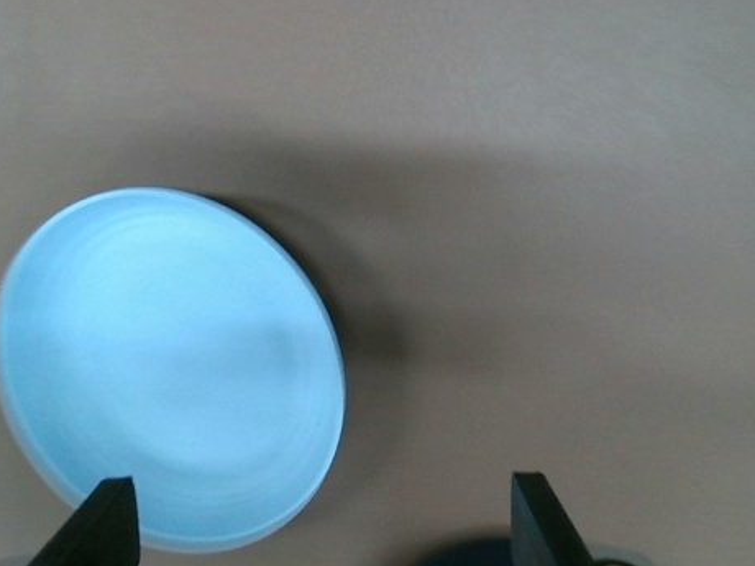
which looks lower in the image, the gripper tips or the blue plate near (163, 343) the gripper tips
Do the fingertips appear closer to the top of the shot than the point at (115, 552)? yes
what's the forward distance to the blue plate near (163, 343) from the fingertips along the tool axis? 0.197 m
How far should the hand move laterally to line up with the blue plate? 0.103 m left
